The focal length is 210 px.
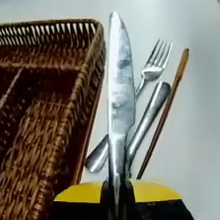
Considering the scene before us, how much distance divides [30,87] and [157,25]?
23.7 cm

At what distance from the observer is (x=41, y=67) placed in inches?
9.05

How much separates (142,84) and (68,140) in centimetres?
12.5

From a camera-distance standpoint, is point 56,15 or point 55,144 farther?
point 56,15

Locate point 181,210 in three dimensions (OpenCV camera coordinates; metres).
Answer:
(0.031, 0.044, 0.079)

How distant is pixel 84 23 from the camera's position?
27.6cm

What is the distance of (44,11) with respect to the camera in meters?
0.414

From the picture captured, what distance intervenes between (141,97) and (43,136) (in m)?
0.125

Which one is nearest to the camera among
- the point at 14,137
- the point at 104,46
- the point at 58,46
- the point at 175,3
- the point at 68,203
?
the point at 68,203

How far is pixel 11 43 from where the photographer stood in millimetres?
333

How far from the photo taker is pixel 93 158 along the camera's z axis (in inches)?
8.34

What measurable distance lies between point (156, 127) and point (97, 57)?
112 millimetres

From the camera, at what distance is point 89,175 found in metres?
0.203

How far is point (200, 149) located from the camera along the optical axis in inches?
8.03

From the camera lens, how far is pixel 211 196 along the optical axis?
0.569ft

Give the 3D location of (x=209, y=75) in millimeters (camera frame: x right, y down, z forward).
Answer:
(137, -45, 260)

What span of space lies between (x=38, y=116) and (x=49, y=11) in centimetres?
28.4

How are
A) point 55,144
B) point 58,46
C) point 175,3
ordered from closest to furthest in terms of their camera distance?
point 55,144, point 58,46, point 175,3

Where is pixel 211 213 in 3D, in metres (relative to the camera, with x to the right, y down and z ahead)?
(0.096, 0.100, 0.164)

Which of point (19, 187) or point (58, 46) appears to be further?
point (58, 46)

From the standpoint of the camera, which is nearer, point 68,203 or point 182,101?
point 68,203

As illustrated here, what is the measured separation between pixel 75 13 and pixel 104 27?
0.302ft

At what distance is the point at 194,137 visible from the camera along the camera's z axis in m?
0.213
